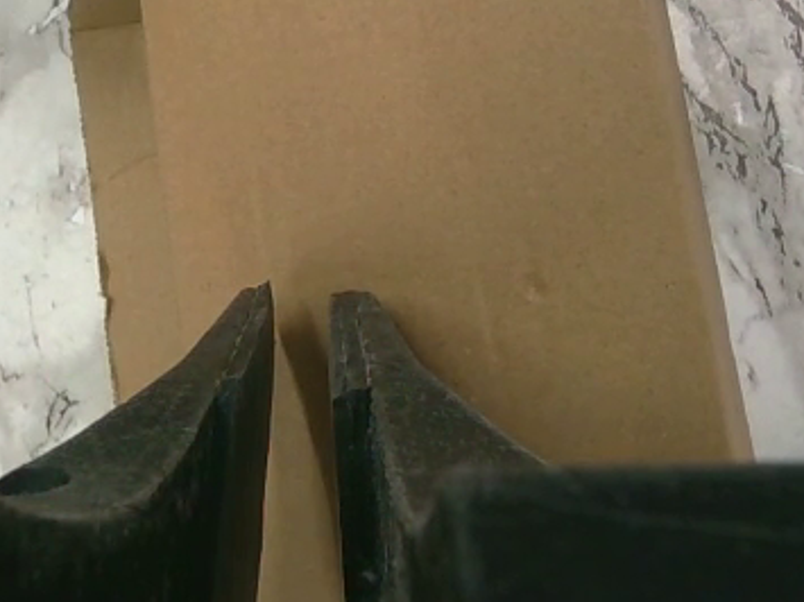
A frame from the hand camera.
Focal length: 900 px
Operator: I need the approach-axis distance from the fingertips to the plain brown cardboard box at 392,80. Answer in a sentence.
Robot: The fingertips would come level with the plain brown cardboard box at 392,80 after a forward move of 30 mm.
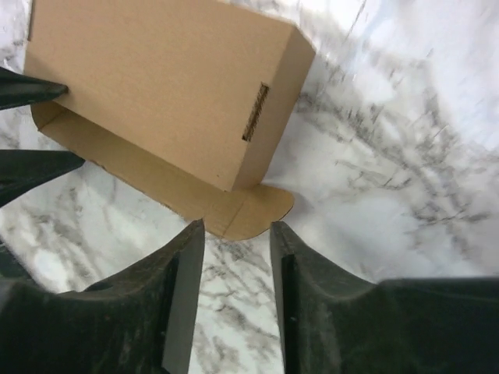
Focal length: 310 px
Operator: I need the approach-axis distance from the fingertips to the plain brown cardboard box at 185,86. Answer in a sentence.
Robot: The fingertips would come level with the plain brown cardboard box at 185,86 after a forward move of 70 mm.
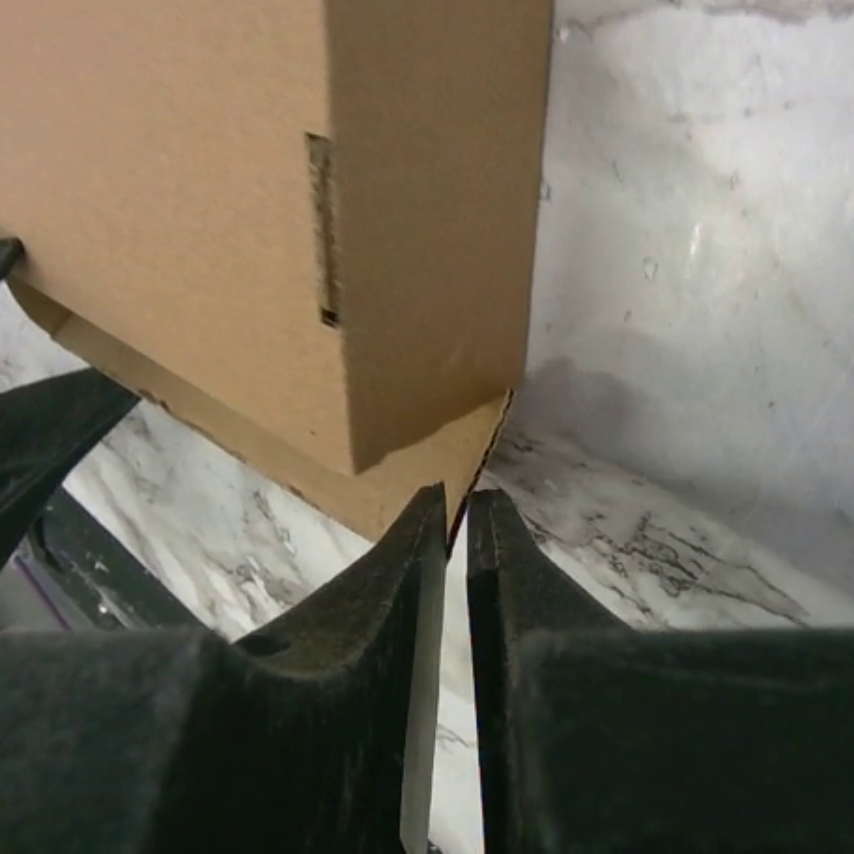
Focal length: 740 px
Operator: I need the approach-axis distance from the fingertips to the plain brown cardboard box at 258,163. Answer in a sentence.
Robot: The fingertips would come level with the plain brown cardboard box at 258,163 after a forward move of 25 mm.
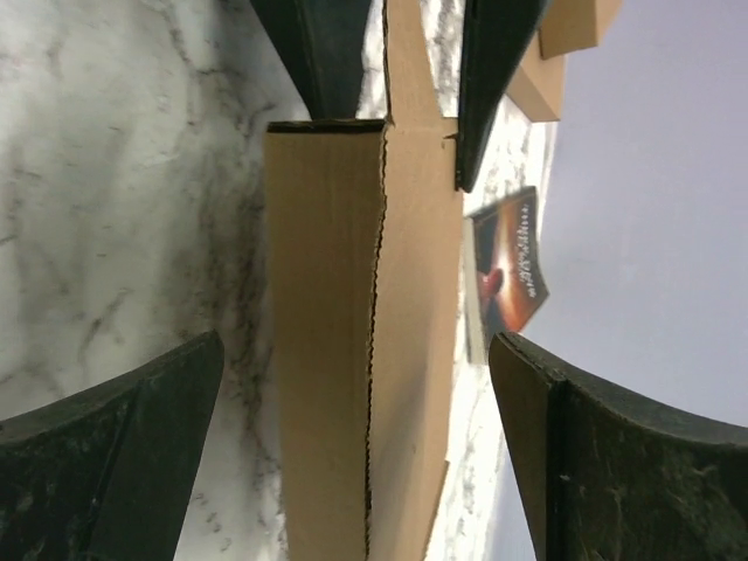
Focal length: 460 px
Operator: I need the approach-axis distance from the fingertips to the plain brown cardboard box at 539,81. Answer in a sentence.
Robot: The fingertips would come level with the plain brown cardboard box at 539,81 after a forward move of 367 mm.
